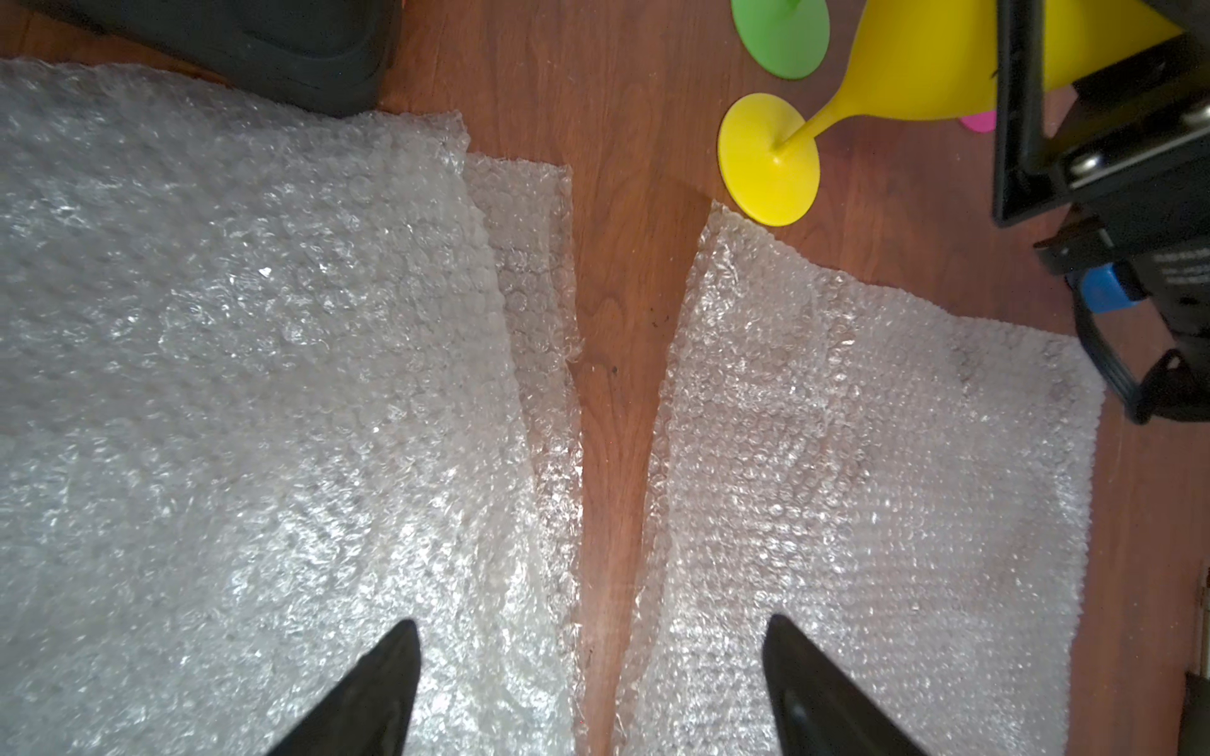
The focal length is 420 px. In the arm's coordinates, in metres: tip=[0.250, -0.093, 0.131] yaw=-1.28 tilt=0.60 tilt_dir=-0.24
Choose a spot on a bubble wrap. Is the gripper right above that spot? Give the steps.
Bubble wrap: at (871, 484)
Where the gripper would land: (520, 510)
Offset right in the image ≈ 0.224 m
Offset up in the image ≈ -0.001 m
Image right, in the arm's axes = (cos(yaw), sin(yaw)) = (cos(-1.28), sin(-1.28)) = (0.287, -0.958)
Image up, in the arm's axes = (-sin(yaw), cos(yaw)) = (0.958, 0.287)
Move = offset right · image right + offset up · image up = 0.224 · (0.287, -0.958) + (-0.001) · (0.958, 0.287) = (0.063, -0.215) m
New position = tip + move = (0.250, -0.093) + (0.063, -0.215) = (0.313, -0.308) m
Distance to move = √(0.063² + (-0.215)²) = 0.224 m
Lined up (within 0.02 m)? 0.224 ≥ 0.02, so no
